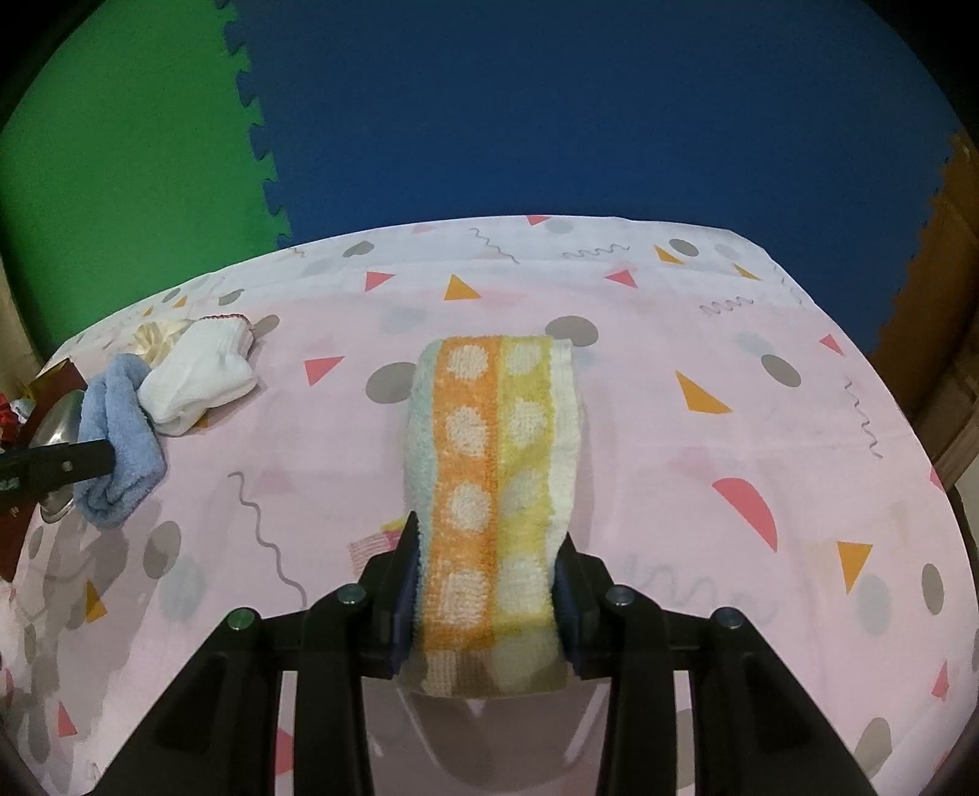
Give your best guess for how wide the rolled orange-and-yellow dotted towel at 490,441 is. Roughly 4.2 centimetres.
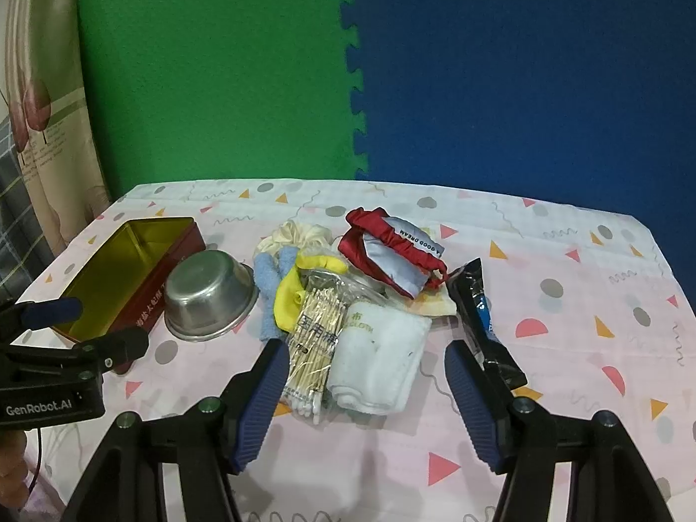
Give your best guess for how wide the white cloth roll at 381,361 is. Roughly 5.9 centimetres.
